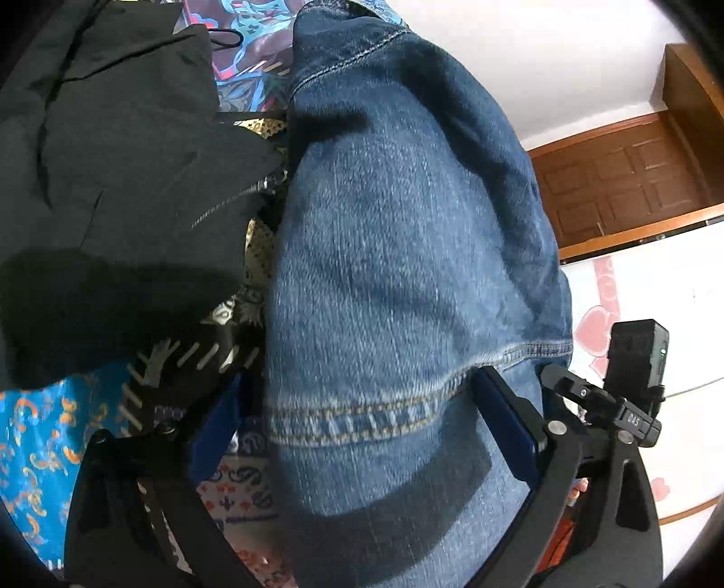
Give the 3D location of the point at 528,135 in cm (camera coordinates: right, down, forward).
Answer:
(121.5, -115.1, 154.2)

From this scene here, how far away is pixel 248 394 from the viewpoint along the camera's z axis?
0.318ft

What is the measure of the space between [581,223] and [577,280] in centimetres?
76.4

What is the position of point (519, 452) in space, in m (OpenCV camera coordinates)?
(0.049, 0.050, 0.066)

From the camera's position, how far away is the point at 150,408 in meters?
0.078

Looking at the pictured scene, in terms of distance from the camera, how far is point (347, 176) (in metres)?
0.088

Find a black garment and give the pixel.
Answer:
[113,181]

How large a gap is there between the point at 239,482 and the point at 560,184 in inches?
84.50

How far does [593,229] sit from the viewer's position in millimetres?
1323

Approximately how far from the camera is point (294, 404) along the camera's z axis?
0.075m

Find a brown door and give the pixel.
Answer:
[625,186]

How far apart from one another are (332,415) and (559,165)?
217.4 centimetres

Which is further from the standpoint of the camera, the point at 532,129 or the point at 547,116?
the point at 532,129

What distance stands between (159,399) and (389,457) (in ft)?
0.291

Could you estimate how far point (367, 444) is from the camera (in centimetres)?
7.5

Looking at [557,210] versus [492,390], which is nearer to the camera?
[492,390]

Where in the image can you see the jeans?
[398, 272]

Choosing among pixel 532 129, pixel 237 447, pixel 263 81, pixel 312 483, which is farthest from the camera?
pixel 532 129

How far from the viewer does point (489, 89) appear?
1.152 metres

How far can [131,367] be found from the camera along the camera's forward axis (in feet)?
0.256
